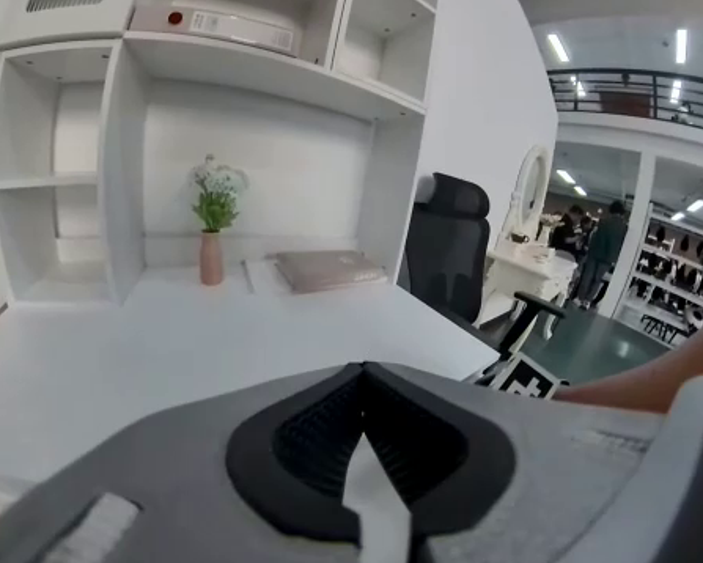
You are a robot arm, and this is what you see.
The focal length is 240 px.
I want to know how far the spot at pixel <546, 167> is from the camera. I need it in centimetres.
147.2 cm
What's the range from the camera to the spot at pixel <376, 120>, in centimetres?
67.1 cm
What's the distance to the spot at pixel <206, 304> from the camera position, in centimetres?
47.9 cm
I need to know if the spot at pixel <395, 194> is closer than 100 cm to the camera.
yes
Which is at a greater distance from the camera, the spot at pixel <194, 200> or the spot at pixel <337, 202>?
the spot at pixel <337, 202>
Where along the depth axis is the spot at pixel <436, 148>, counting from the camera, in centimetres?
87.0 cm
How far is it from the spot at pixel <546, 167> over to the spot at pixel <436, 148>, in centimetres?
146.3 cm
